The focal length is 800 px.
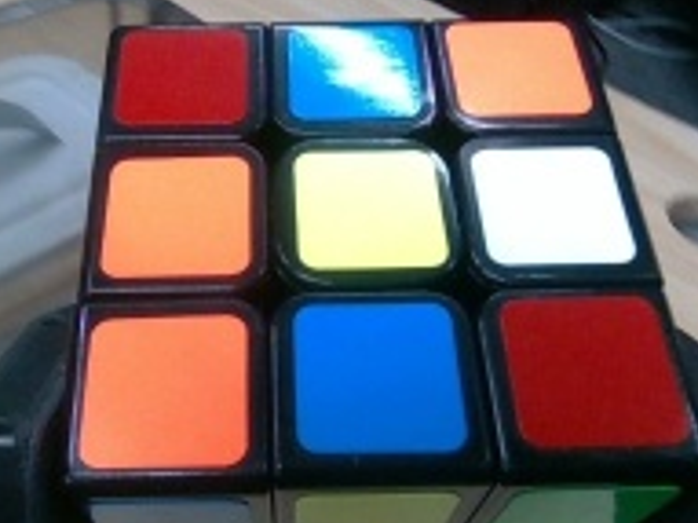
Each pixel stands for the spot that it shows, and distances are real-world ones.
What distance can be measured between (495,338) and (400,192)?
19 mm

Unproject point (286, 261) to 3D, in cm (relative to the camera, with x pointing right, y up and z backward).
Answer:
(-0.7, 0.0, -8.2)

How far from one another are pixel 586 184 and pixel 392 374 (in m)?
0.03

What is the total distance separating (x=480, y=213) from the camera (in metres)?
0.09

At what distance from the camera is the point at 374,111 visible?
0.305 ft

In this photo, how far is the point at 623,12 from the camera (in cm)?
216.1

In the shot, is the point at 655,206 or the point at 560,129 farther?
the point at 655,206

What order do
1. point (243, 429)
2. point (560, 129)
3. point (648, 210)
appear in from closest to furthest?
point (243, 429) < point (560, 129) < point (648, 210)

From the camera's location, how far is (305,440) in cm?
7.2

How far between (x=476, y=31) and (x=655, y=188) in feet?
1.39

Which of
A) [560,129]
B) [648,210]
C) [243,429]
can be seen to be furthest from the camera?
[648,210]

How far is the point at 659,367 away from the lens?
0.08m

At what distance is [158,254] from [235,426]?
2.1 cm

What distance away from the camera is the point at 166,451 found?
70mm

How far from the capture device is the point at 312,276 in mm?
81

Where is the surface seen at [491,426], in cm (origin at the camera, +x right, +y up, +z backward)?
(1.3, -1.5, -7.5)

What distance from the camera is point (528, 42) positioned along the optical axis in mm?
99

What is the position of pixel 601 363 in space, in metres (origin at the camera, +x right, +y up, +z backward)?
(0.024, -0.010, -0.078)

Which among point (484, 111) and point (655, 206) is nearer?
point (484, 111)

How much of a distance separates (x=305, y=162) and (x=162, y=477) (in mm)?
37

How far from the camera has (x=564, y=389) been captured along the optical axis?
0.251 feet

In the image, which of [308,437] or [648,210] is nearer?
[308,437]
